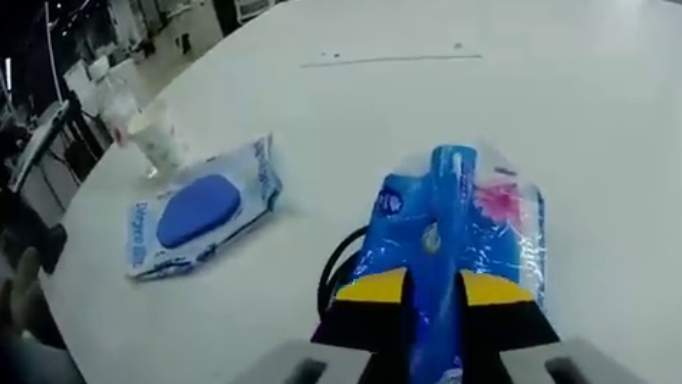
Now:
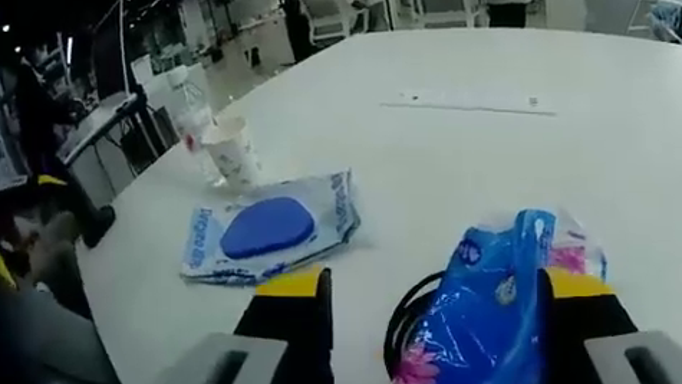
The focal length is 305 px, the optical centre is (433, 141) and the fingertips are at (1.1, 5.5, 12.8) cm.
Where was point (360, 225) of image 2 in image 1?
[282, 189]
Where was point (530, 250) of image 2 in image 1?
[450, 195]
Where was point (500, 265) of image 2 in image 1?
[423, 211]
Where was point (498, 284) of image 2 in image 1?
[423, 231]
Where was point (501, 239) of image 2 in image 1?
[423, 183]
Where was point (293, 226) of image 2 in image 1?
[221, 202]
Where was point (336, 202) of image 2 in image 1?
[259, 169]
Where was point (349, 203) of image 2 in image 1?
[271, 168]
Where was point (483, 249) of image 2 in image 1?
[404, 196]
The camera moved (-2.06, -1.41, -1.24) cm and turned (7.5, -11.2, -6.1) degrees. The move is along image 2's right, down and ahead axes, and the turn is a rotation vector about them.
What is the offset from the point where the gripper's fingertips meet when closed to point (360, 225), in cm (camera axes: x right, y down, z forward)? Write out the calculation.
Match in image 1: (282, 189)
Lens distortion: too large to triangulate
Depth ≈ 28.4 cm
Right of the camera ≈ -7.2 cm
Down from the camera ≈ 8.3 cm
From the fingertips = (right, down, depth) − fingertips = (-7.2, 8.3, 28.4) − (1.1, 5.5, 12.8) = (-8.3, 2.8, 15.6) cm
If I closed now, would that point be between the fingertips? no
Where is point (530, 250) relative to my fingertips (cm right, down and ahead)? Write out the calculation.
Match in image 1: (450, 195)
Lens distortion: too large to triangulate
Depth ≈ 15.9 cm
Right of the camera ≈ 5.5 cm
Down from the camera ≈ 6.2 cm
From the fingertips = (right, down, depth) − fingertips = (5.5, 6.2, 15.9) − (1.1, 5.5, 12.8) = (4.4, 0.7, 3.1) cm
If I closed now, would that point be between the fingertips? no
